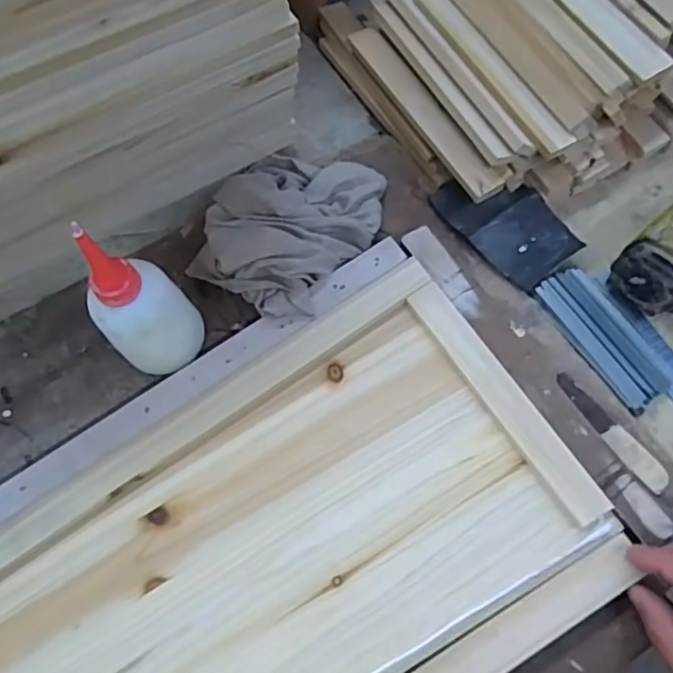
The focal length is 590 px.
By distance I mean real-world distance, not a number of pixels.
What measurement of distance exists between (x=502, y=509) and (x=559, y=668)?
10.1 cm

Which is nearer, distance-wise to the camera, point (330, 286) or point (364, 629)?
point (364, 629)

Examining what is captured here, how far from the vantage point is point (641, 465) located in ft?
1.372

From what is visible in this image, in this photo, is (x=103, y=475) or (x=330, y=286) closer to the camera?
(x=103, y=475)

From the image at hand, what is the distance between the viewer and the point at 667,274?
1.397 ft

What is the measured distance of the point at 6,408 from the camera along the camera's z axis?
1.492ft

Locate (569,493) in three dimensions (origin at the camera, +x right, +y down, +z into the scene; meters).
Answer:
(0.158, 0.107, 0.399)

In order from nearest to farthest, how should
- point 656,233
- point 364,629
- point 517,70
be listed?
point 364,629 < point 656,233 < point 517,70

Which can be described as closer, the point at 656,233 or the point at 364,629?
the point at 364,629

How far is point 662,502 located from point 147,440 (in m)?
0.366

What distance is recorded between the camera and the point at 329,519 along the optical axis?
1.330 feet

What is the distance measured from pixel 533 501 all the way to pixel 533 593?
58 millimetres

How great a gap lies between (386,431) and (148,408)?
17.6 centimetres

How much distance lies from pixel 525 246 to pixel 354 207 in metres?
0.144

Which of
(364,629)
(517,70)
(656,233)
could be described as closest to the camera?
(364,629)

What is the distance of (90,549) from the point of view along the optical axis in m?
0.398

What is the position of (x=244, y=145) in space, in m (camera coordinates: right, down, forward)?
(-0.076, -0.157, 0.481)

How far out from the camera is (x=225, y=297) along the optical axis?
0.481m

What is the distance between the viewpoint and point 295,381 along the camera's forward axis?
0.442 metres

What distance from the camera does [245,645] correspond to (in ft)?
1.222

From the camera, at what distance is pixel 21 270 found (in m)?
0.504

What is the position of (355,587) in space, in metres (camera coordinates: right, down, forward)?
(0.013, 0.166, 0.387)

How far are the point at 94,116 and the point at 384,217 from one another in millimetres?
239
